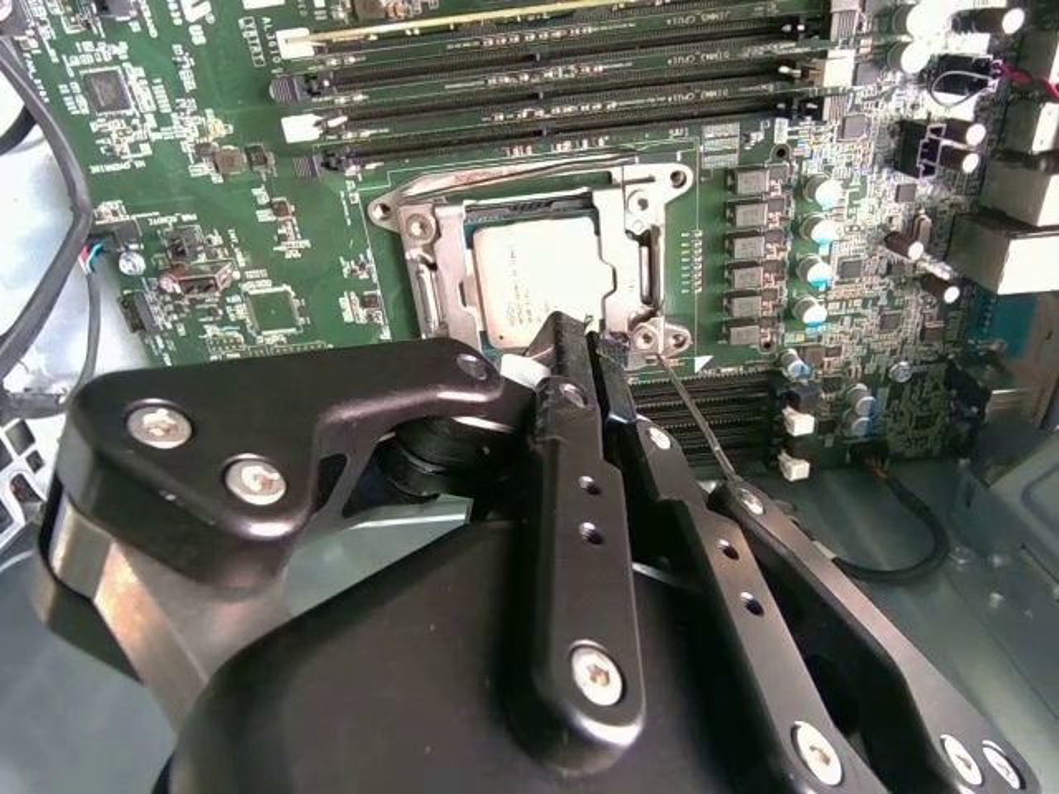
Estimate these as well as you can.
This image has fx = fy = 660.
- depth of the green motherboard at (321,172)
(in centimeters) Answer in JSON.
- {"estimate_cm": 20.3}
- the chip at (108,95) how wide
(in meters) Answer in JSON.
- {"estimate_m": 0.013}
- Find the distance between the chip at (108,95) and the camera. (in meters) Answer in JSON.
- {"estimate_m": 0.192}
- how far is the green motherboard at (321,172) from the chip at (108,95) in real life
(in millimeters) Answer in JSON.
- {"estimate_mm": 64}
